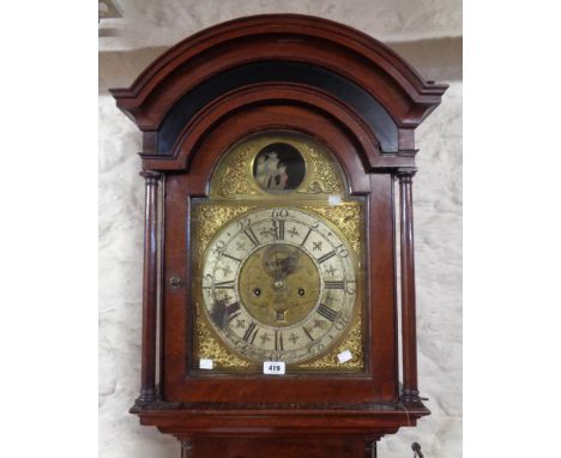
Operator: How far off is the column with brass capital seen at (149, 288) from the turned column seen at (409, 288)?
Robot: around 1.5 ft
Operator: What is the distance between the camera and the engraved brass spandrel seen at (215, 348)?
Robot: around 4.3 ft
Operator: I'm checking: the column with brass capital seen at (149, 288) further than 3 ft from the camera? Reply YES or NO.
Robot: YES
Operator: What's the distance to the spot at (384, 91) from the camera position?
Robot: around 4.3 ft
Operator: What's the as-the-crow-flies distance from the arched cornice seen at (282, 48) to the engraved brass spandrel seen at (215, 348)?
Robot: around 1.8 ft
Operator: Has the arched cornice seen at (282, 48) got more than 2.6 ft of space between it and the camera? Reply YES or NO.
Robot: YES
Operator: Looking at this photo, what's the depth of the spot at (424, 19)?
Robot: around 5.3 ft
